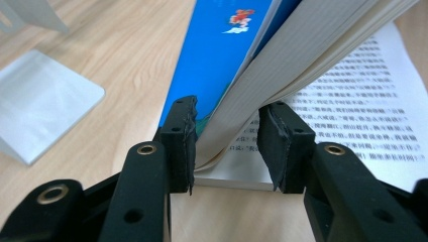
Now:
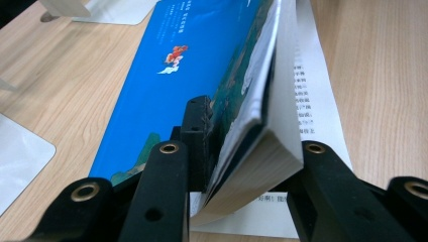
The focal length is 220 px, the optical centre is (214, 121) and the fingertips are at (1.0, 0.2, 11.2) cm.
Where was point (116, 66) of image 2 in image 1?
[166, 22]
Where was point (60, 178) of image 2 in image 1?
[111, 119]
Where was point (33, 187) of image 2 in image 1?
[83, 124]
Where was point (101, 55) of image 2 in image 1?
[149, 11]
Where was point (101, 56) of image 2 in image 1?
[149, 12]
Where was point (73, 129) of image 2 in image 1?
[122, 75]
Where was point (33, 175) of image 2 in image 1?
[83, 113]
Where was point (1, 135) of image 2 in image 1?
[46, 75]
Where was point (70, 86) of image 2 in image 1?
[117, 36]
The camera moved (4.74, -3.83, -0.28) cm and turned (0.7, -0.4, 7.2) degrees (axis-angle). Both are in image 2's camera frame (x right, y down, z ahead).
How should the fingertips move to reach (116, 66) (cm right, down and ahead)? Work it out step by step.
Match in image 1: (166, 22)
Lens distortion: small
With the camera's turn undone = (166, 22) rotated by (-0.7, 0.4, -7.2) degrees = (156, 32)
Shift in x = 156 − 116 = 40 px
Pixels from centre = 156 − 214 = -58 px
Depth = (focal length × move right − pixels from centre × move ahead) / shift = (220 × 4.74 − (-58) × (-0.28)) / 40 = (1042.8 − 16.24) / 40 = 1026.56 / 40 = 25.7 cm
Right of the camera = (x − centre x) × depth / focal length = (116 − 214) × 25.7 / 220 = -11.4 cm
Down from the camera = (y − centre y) × depth / focal length = (66 − 121) × 25.7 / 220 = -6.4 cm
From the fingertips = (right, down, depth) − fingertips = (-11.4, -6.4, 25.7) − (1.0, 0.2, 11.2) = (-12.4, -6.6, 14.5) cm
Is that point where the fingertips would close? no
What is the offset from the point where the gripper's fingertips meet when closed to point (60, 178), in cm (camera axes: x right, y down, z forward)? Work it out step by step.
Match in image 1: (111, 119)
Lens distortion: small
With the camera's turn undone = (111, 119) rotated by (-0.7, 0.4, -7.2) degrees = (114, 134)
Shift in x = 114 − 60 = 54 px
Pixels from centre = 114 − 214 = -100 px
Depth = (focal length × move right − pixels from centre × move ahead) / shift = (220 × 4.74 − (-100) × (-0.28)) / 54 = (1042.8 − 28) / 54 = 1014.8 / 54 = 18.8 cm
Right of the camera ≈ -13.4 cm
Down from the camera ≈ 5.0 cm
From the fingertips = (right, down, depth) − fingertips = (-13.4, 5.0, 18.8) − (1.0, 0.2, 11.2) = (-14.4, 4.8, 7.6) cm
Is that point where the fingertips would close? no
